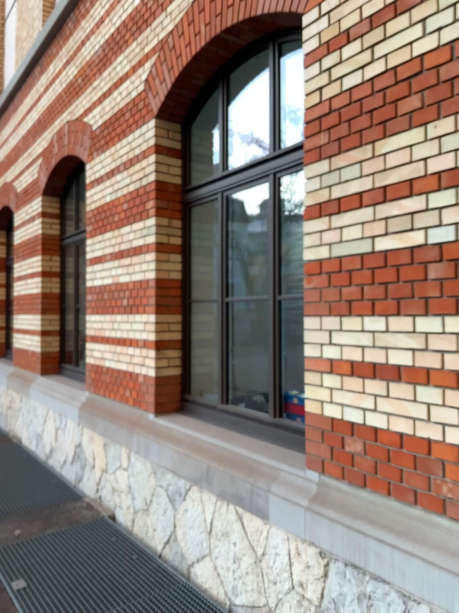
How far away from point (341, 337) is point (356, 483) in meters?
0.67

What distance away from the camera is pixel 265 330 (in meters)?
3.26

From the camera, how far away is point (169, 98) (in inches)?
155

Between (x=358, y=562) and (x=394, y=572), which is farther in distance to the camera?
(x=358, y=562)

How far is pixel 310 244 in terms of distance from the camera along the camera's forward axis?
2605mm

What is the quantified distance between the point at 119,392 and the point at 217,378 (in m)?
0.93

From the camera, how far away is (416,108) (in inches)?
82.3

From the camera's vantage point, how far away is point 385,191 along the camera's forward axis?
87.4 inches

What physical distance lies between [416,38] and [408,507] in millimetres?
1931

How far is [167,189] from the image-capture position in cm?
414

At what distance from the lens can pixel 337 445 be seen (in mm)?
2441

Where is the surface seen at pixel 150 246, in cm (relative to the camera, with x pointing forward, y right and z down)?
(423, -65, -44)

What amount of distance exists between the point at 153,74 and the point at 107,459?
3.27 meters

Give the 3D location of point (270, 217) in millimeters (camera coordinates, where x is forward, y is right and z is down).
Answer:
(3248, 265, -522)

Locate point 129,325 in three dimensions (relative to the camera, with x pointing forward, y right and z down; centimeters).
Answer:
(444, -87, 22)

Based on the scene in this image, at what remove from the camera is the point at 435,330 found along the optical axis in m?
2.01

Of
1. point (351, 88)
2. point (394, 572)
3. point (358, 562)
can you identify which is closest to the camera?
point (394, 572)

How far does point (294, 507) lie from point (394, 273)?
4.11 ft

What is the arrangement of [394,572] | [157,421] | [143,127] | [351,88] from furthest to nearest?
[143,127] > [157,421] > [351,88] > [394,572]

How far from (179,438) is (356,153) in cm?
223

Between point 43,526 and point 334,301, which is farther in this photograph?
point 43,526

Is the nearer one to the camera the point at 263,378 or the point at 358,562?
the point at 358,562

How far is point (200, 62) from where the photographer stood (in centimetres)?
361
